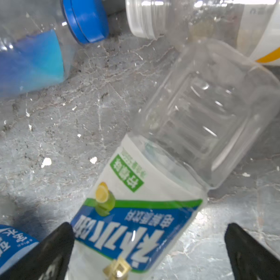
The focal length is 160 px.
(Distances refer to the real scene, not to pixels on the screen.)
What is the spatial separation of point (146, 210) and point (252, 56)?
111 millimetres

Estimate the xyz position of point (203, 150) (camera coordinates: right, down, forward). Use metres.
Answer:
(0.059, 0.009, 0.139)

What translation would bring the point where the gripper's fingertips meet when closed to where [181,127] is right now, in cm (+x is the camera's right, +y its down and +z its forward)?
(3.0, -6.2, 4.7)

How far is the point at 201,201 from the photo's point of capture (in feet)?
0.280

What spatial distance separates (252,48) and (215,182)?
10.1cm

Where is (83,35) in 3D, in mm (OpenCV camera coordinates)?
(-40, -71, 117)

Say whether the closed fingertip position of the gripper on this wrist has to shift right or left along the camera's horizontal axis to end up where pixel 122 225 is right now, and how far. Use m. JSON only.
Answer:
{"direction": "left", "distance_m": 0.018}

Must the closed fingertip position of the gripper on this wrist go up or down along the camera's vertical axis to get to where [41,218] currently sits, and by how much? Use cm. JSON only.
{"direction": "down", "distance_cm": 2.7}

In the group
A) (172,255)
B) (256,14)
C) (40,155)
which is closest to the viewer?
(256,14)

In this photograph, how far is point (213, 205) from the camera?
14.0 cm

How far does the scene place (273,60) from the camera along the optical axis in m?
0.094

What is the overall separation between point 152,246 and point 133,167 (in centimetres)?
4.3

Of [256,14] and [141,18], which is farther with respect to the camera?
[141,18]

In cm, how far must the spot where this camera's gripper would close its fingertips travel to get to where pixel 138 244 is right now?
1.1

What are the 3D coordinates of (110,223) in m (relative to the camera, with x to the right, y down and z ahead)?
(-0.017, 0.047, 0.095)

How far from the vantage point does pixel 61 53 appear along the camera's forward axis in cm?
12.9

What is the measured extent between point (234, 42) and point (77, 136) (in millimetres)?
150

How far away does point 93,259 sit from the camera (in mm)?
97

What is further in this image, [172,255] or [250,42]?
[172,255]

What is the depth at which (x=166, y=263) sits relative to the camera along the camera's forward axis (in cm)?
15.2

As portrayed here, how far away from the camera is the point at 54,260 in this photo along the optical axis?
7.9 cm

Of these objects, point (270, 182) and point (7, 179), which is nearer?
point (270, 182)

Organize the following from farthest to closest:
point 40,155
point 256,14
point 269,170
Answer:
point 40,155, point 269,170, point 256,14

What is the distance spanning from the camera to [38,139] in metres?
0.171

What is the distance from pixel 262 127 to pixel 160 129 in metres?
0.089

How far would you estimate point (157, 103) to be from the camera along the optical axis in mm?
144

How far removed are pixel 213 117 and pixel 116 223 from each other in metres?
0.111
